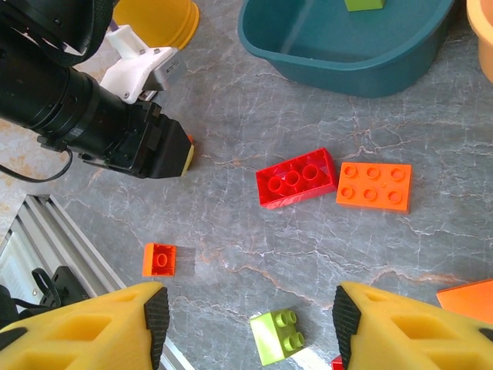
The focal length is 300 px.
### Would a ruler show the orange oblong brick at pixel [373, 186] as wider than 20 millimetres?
yes

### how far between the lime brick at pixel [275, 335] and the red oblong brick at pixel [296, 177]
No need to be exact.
120 millimetres

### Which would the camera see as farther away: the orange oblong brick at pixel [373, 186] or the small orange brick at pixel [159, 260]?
the small orange brick

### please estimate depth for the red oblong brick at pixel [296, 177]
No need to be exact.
251 millimetres

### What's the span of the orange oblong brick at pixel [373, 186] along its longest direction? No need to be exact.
49 millimetres

